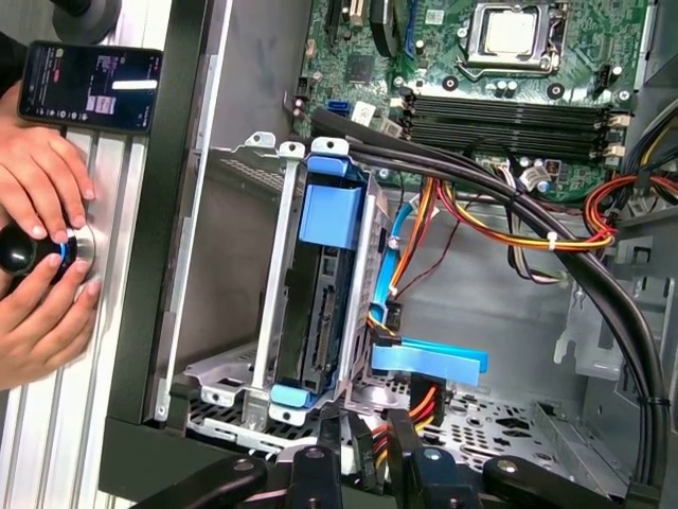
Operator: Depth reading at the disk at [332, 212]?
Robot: about 0.19m
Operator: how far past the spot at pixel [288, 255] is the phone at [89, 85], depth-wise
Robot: about 0.20m
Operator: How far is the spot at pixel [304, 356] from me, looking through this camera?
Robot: about 0.19m
